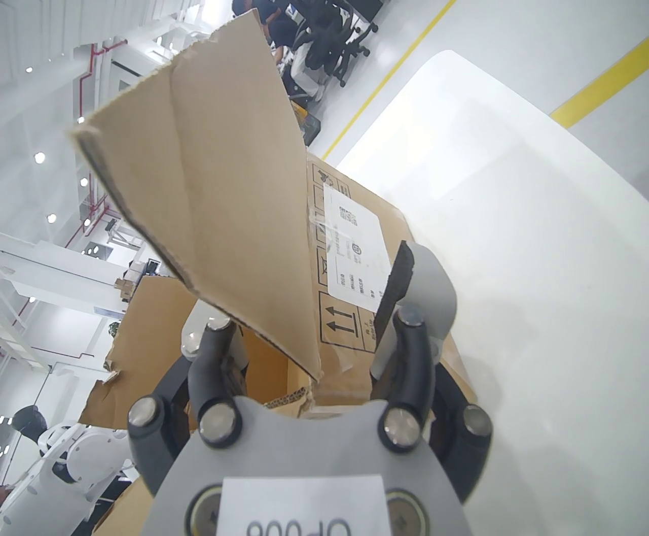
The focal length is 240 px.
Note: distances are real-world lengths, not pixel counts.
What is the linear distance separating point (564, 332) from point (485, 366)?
2.40 inches

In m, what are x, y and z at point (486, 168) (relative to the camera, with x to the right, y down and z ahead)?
(0.182, -0.098, 0.241)

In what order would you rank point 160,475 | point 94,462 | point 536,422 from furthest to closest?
point 94,462, point 536,422, point 160,475

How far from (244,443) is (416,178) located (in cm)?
35.0

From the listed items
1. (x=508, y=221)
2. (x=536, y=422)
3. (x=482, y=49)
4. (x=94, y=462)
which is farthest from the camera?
(x=482, y=49)

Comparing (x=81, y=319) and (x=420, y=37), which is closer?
(x=420, y=37)

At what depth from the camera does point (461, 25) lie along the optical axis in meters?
1.215

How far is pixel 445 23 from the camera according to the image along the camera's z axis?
133.3 centimetres

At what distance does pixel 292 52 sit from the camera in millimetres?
2346

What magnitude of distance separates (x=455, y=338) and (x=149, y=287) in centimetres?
42.7

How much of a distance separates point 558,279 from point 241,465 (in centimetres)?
23.0

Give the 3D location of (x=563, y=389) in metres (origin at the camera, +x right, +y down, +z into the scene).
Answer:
(0.167, 0.083, 0.145)

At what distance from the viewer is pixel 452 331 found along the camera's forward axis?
0.222 m

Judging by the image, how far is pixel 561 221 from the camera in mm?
174

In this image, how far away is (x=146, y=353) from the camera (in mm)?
334

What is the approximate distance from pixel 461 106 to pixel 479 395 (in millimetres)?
330

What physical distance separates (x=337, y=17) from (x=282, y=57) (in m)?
0.741

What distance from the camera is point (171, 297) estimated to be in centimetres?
38.4

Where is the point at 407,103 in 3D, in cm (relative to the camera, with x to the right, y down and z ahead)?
(16.4, -27.3, 39.9)

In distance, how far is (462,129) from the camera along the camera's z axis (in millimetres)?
282

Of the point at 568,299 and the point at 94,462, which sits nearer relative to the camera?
the point at 568,299

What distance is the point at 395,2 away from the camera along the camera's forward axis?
2.016 meters
